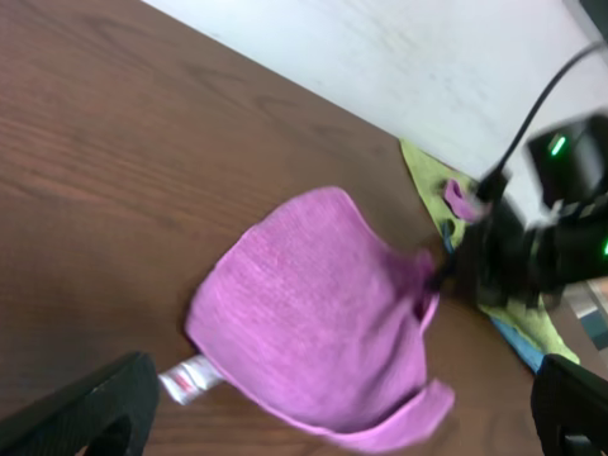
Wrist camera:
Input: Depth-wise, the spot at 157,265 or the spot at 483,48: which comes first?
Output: the spot at 157,265
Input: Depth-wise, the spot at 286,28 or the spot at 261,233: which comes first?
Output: the spot at 261,233
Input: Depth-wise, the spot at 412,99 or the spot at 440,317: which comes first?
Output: the spot at 440,317
